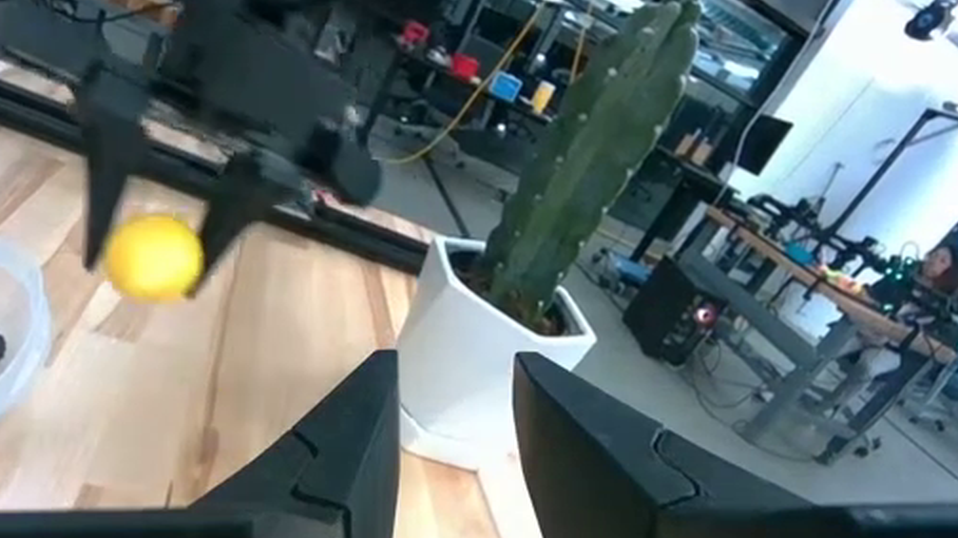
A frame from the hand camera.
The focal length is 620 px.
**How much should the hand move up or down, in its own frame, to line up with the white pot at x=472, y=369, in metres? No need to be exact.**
The gripper should go 0.17 metres down.

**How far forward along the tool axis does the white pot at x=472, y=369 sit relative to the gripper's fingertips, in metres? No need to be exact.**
About 0.30 metres along the axis.

